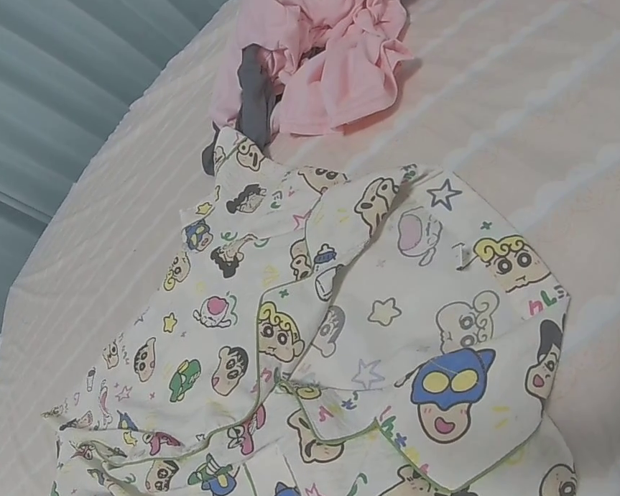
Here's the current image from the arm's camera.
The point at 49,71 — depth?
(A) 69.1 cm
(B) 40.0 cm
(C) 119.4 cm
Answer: (C)
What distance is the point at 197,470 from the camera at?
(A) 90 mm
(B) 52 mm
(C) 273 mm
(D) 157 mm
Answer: (C)
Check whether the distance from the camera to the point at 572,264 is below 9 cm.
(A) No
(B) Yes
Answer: (A)
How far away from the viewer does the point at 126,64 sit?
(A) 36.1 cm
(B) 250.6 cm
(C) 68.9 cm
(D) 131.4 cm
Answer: (D)
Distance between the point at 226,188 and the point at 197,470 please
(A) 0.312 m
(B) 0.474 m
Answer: (A)
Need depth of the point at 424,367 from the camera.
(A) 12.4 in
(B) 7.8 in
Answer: (B)
